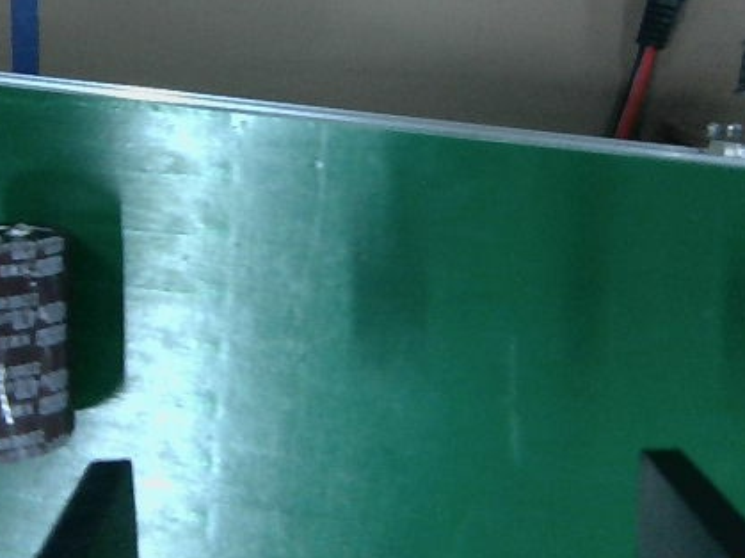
Range to the capacitor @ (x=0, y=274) (m)? Leave out the unit. 0.193
Which side would I find the capacitor on relative to my fingers, left or right? left
